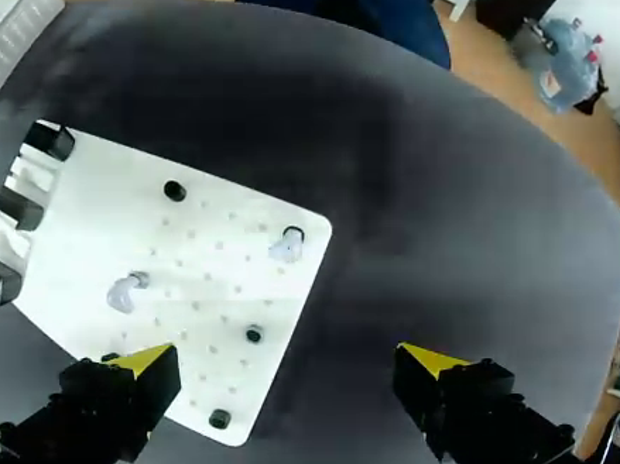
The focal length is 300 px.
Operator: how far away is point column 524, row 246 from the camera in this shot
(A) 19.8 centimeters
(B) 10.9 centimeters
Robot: A
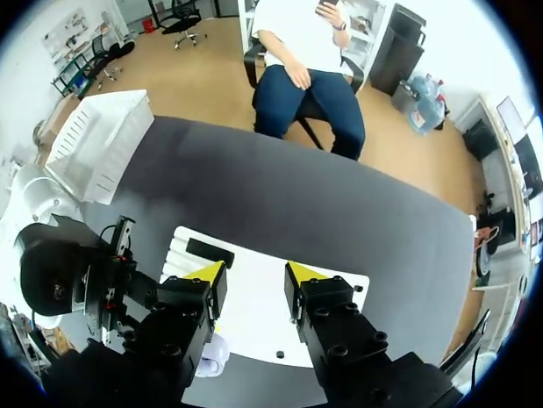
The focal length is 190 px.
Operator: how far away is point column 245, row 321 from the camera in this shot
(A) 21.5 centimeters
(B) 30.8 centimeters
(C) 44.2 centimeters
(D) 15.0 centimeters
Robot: A
